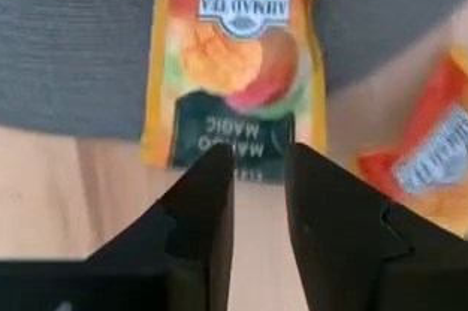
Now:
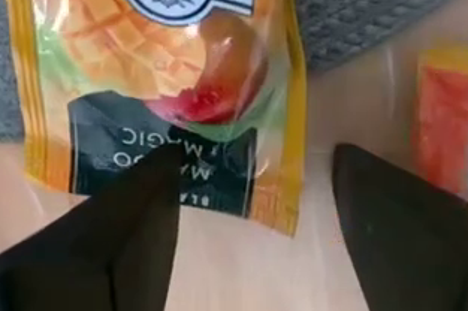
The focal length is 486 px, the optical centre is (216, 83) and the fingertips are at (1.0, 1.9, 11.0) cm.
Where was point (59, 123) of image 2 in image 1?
[167, 116]
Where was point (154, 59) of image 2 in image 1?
[231, 64]
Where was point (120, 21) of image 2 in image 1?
[214, 41]
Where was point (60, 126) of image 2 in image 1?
[167, 118]
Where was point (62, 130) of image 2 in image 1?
[168, 122]
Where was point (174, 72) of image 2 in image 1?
[242, 72]
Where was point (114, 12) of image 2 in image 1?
[211, 35]
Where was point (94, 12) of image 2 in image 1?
[200, 36]
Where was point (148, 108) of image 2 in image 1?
[224, 100]
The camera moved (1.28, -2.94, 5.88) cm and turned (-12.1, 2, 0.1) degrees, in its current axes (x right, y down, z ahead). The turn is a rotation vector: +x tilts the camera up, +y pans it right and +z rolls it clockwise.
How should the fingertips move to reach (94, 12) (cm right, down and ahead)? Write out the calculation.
Match in image 1: (200, 36)
Lens distortion: small
Without the rotation = (200, 36) rotated by (12.1, -2, -0.1) degrees = (182, -72)
Parallax in x = 182 - 94 = 88 px
Pixels from centre = 182 - 216 = -34 px
Depth = (focal length * move right - pixels from centre * move ahead) / parallax = (486 * 1.28 - (-34) * 5.88) / 88 = (622.08 - (-199.92)) / 88 = 822 / 88 = 9.3 cm
Right of the camera = (x - centre x) * depth / focal length = (94 - 216) * 9.3 / 486 = -2.3 cm
Down from the camera = (y - centre y) * depth / focal length = (12 - 83) * 9.3 / 486 = -1.4 cm
Offset = (right, down, depth) - fingertips = (-2.3, -1.4, 9.3) - (1.0, 1.9, 11.0) = (-3.3, -3.3, -1.7) cm
Would closing now pinch that exact spot? no
